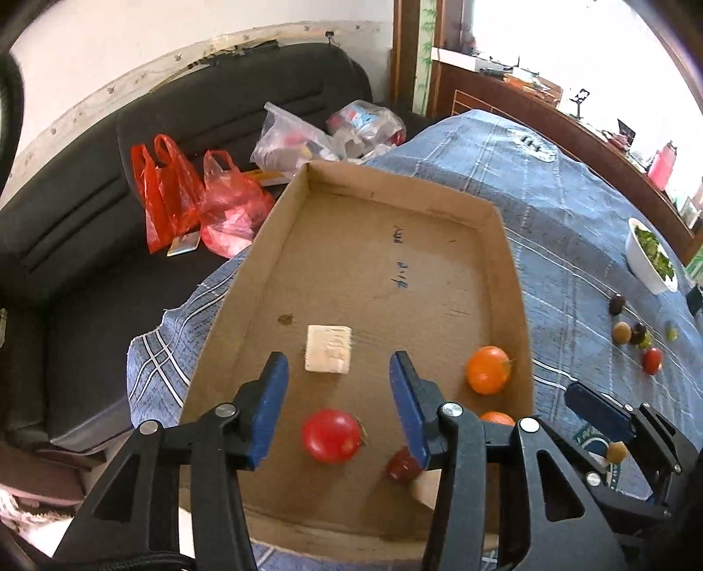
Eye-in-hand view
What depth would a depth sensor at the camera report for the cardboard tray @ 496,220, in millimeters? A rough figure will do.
235

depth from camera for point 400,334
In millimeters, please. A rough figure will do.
193

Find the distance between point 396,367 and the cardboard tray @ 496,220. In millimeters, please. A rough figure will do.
212

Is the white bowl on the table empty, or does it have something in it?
It has something green and leafy in it.

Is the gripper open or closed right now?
It's open.

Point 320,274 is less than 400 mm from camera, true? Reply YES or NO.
YES.

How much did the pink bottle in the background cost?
I can't tell its price from the photo.

